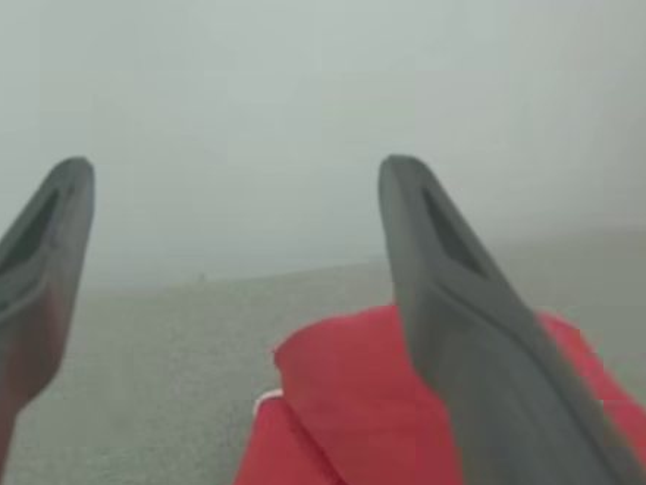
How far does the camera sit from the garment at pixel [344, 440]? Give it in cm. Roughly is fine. Around 23 centimeters
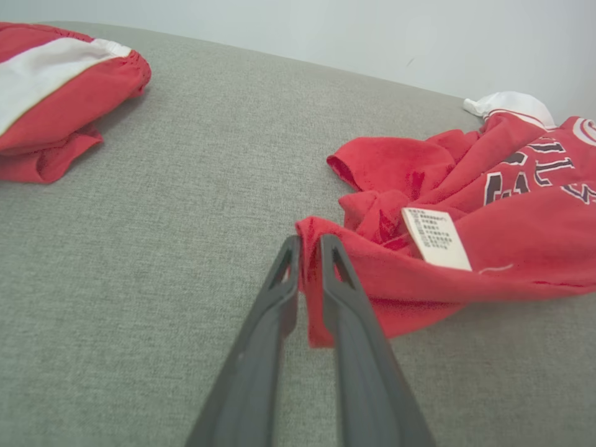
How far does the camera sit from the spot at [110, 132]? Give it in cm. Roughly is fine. Around 21 centimeters
